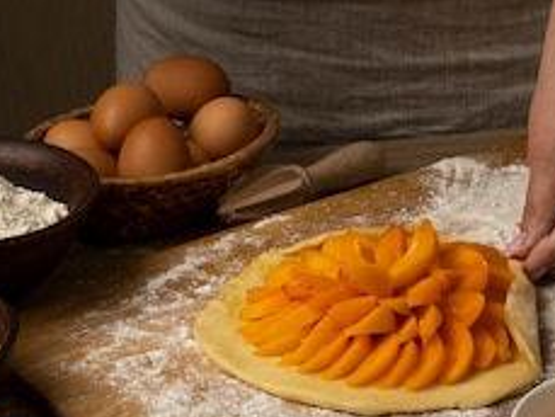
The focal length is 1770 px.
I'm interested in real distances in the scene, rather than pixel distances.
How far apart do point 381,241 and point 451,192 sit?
272 millimetres

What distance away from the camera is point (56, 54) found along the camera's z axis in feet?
11.6

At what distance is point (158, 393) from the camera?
1401 mm

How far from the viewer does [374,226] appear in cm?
168

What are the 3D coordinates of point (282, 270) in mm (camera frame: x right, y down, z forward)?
(4, 53, 1547)

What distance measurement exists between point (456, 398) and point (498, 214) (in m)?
0.36

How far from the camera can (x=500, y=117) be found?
2.12 meters

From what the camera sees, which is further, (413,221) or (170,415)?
(413,221)

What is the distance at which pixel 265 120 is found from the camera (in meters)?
1.77

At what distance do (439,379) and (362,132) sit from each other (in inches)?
30.2

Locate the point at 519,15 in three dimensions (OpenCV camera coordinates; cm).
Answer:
(29, -23, 210)

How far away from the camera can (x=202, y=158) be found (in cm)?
170

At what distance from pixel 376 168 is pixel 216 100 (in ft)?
0.61

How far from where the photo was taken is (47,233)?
4.86ft

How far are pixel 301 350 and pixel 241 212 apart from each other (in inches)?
12.2

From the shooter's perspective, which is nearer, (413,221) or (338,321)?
(338,321)

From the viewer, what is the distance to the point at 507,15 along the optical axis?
6.87 feet

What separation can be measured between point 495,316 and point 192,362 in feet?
0.82

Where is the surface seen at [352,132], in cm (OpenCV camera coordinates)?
(9, -9, 212)

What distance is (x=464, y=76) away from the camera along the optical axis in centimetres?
210
